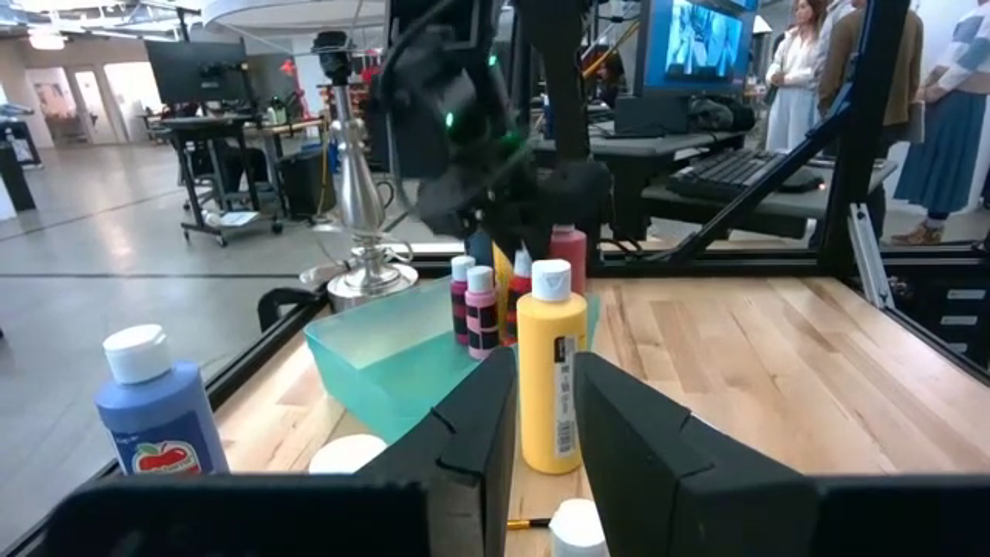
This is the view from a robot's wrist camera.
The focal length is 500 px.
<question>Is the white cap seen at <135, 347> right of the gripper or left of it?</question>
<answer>Left.</answer>
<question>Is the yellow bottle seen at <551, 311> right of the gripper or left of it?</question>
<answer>Right.</answer>
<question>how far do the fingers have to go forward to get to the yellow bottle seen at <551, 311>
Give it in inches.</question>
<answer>8.7 inches.</answer>
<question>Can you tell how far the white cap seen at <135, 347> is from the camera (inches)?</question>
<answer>10.4 inches.</answer>
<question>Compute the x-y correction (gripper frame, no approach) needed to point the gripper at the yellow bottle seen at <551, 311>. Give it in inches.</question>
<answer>1.0 inches to the right / 3.1 inches down.</answer>
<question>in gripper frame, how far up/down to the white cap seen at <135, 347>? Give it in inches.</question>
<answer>2.6 inches down.</answer>
